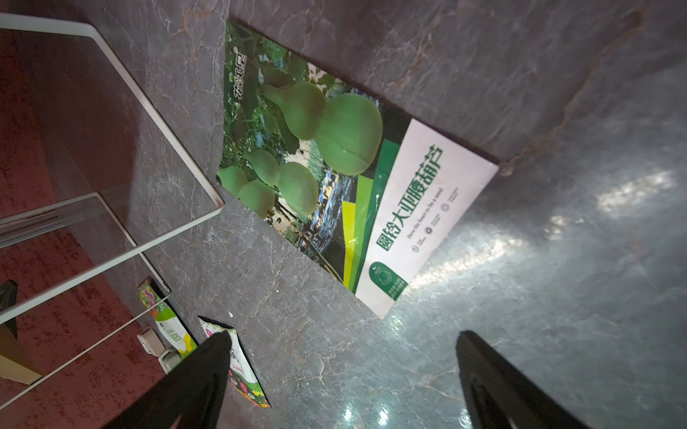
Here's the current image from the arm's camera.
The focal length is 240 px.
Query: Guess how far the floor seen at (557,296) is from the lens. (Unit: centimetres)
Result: 11.8 centimetres
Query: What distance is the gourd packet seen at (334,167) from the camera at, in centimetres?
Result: 15.2 centimetres
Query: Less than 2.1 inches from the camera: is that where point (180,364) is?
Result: No
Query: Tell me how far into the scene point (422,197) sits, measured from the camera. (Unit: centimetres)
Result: 13.3 centimetres
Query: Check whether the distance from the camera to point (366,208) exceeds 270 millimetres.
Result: No
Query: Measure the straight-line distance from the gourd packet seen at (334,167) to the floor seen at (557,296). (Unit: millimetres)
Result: 132 millimetres
